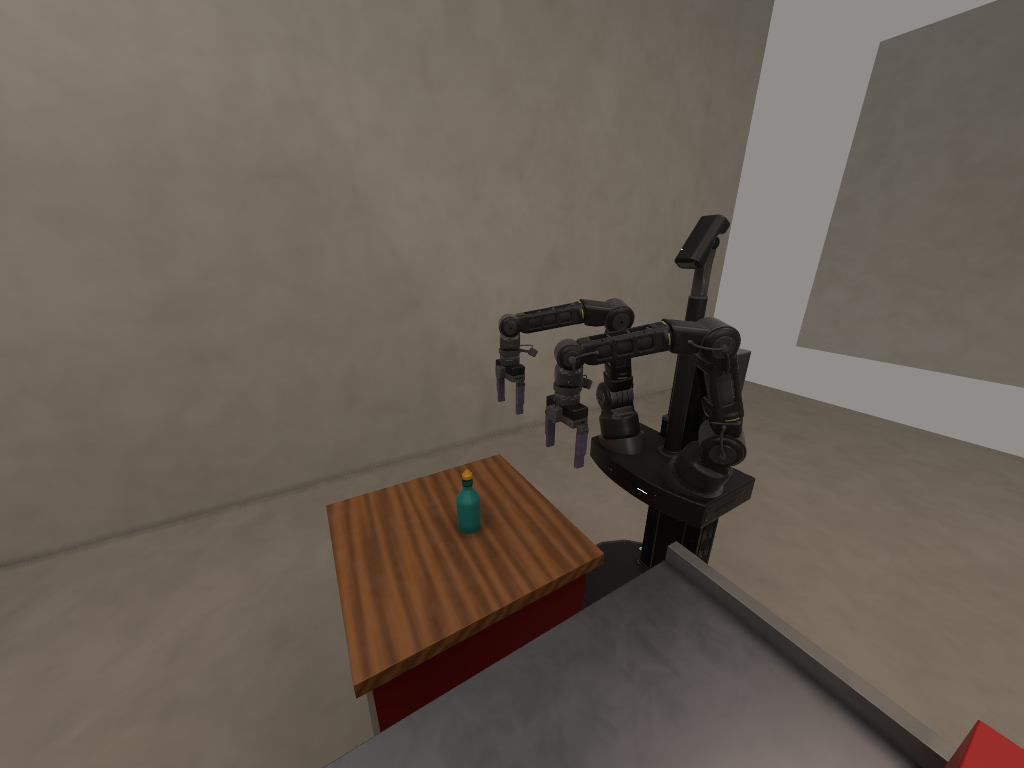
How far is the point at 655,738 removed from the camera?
1.694 ft

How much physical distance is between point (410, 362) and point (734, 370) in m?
2.20

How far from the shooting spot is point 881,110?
506.9 cm

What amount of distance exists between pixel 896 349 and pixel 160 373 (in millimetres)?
8337

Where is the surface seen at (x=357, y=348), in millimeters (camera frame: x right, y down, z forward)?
(-1039, -239, 2424)

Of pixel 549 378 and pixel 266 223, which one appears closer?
pixel 266 223

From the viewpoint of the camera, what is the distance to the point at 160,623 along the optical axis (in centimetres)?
158.3

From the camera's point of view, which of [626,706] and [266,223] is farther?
[266,223]

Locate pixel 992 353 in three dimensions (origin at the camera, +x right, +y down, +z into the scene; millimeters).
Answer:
(6132, -389, 4600)

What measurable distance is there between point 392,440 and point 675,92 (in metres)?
3.78

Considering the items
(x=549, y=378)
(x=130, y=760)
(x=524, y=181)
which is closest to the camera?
(x=130, y=760)

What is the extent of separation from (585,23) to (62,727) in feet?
14.64

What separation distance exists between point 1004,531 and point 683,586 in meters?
2.93

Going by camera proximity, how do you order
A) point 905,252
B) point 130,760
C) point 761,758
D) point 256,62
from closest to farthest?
point 761,758 → point 130,760 → point 256,62 → point 905,252

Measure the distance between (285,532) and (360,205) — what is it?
1.99 metres

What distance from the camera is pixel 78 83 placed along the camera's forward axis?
1.54 m

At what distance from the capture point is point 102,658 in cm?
144.6

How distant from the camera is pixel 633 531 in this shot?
2118 mm

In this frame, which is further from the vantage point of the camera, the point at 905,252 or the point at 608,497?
the point at 905,252

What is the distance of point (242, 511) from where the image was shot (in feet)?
7.45

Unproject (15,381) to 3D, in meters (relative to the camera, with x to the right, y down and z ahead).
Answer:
(-2.339, -0.012, 1.698)

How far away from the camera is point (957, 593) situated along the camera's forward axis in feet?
5.70

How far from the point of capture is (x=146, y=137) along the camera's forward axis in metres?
1.68
